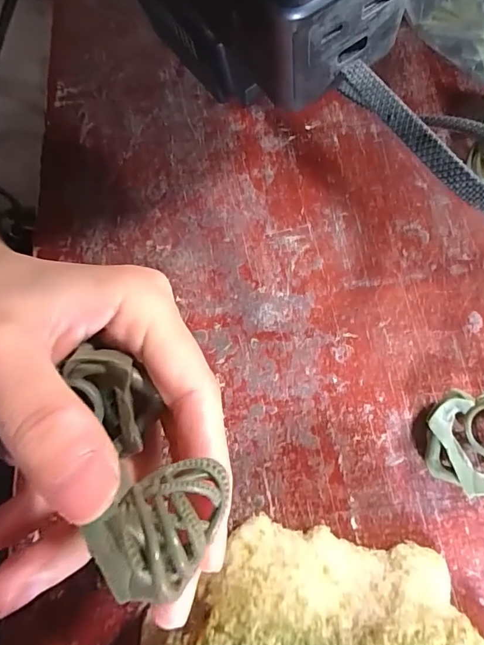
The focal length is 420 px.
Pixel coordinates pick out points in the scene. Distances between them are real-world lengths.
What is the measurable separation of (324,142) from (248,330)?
0.313 feet

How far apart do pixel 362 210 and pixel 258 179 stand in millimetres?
51

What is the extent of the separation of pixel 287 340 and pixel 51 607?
12.5cm

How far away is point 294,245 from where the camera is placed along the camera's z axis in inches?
7.34

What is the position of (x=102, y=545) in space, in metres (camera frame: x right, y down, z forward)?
(-0.035, 0.055, 0.131)

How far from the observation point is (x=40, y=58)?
3.397ft

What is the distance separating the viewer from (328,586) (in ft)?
0.51

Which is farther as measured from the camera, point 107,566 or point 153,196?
point 153,196

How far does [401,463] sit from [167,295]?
111 mm

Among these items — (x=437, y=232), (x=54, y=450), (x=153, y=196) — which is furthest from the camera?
(x=153, y=196)

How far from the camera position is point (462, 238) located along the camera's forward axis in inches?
6.89

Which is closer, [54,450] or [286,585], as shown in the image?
[54,450]

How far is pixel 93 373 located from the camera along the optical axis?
0.461 feet

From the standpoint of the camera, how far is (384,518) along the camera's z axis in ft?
0.57

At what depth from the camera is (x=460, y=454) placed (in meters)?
0.16

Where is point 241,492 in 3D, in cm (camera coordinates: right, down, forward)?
(0.2, 6.2, 18.2)

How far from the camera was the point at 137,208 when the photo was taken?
19.9 centimetres

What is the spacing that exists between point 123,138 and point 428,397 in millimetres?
181

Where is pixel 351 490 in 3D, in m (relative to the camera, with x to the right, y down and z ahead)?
(0.043, 0.061, 0.176)

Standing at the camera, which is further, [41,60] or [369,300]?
[41,60]

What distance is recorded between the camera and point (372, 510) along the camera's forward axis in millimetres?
175

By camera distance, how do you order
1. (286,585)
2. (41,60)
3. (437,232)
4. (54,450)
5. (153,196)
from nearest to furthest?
(54,450) → (286,585) → (437,232) → (153,196) → (41,60)

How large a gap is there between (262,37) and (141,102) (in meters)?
0.11
